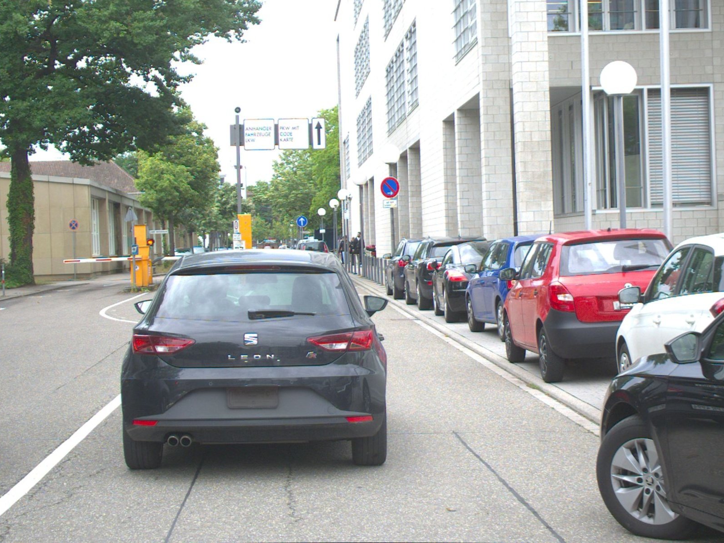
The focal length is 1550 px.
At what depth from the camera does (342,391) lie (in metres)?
9.29

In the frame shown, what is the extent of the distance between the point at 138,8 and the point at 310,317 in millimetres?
48581

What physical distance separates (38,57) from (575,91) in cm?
2765

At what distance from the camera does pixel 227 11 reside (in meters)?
58.5

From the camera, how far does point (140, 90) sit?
204 feet

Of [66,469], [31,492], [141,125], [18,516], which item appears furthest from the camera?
[141,125]

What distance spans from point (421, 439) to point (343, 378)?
2.35 meters

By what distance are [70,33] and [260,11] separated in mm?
8181

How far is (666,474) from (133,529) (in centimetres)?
270

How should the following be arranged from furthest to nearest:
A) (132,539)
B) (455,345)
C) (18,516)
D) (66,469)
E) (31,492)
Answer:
(455,345)
(66,469)
(31,492)
(18,516)
(132,539)

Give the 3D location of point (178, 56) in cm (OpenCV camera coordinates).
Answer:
(-661, -771, 5588)

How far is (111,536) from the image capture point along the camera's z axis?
7.80 metres

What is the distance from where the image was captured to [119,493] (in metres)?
9.12

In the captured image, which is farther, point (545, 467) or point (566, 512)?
point (545, 467)

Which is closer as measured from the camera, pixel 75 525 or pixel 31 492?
pixel 75 525

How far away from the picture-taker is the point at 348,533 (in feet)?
26.0

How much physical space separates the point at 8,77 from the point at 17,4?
1350 centimetres

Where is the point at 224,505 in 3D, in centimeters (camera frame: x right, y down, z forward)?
(-79, 133, 888)

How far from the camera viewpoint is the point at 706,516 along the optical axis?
713cm

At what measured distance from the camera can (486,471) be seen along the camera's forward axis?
9.93m

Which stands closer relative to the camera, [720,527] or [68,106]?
[720,527]

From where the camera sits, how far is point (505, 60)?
3659 centimetres

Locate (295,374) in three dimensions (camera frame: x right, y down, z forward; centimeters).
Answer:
(-39, 61, 921)
